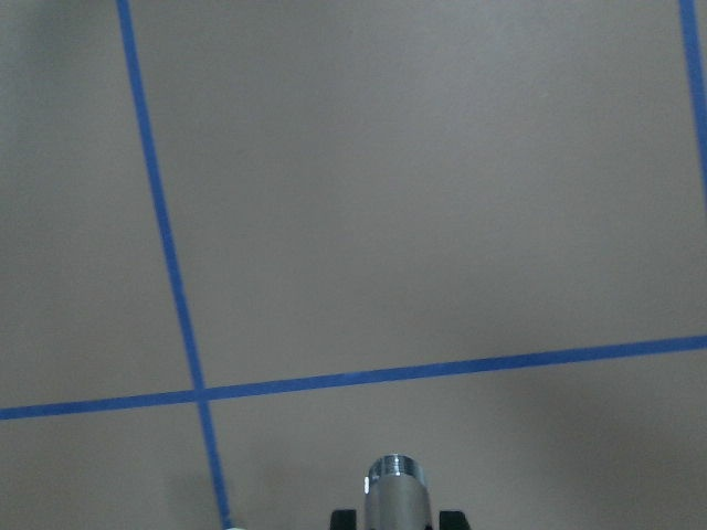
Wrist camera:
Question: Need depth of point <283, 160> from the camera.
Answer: It's roughly 0.384 metres from the lens.

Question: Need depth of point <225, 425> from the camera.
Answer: It's roughly 0.407 metres from the lens.

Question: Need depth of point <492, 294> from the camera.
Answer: It's roughly 0.369 metres from the lens.

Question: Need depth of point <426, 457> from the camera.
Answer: It's roughly 0.385 metres from the lens.

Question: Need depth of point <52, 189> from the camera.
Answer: It's roughly 0.414 metres from the lens.

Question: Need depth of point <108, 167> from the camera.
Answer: It's roughly 0.406 metres from the lens.

